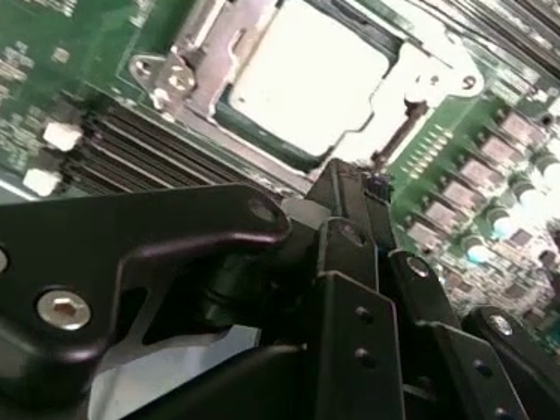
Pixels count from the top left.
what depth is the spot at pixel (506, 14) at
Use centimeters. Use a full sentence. The z-distance from the camera to the spot at pixel (506, 14) is 18.5 centimeters.
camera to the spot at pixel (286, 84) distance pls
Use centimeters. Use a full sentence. The spot at pixel (286, 84) is at a depth of 19.4 centimeters.
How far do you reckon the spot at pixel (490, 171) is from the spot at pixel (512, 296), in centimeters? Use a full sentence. In the real scene, the spot at pixel (490, 171) and the spot at pixel (512, 296) are separated by 6.4 centimeters, point to point.
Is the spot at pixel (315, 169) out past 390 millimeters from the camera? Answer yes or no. no
